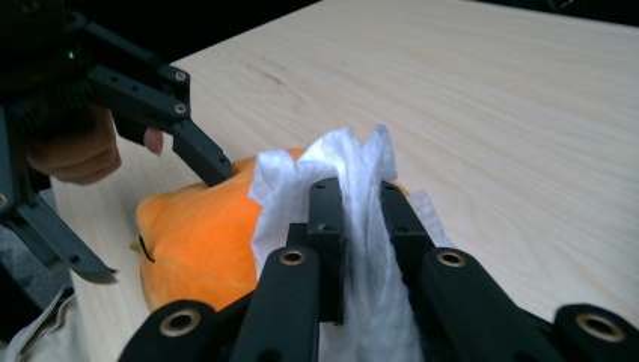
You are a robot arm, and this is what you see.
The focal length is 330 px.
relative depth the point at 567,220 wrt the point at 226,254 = 11 centimetres
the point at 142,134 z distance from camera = 18 centimetres
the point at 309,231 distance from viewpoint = 7 centimetres
